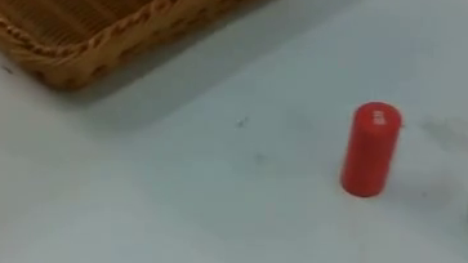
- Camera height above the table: 15.0 inches
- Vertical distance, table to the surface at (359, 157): 1.4 inches
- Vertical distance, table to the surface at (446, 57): 0.0 inches
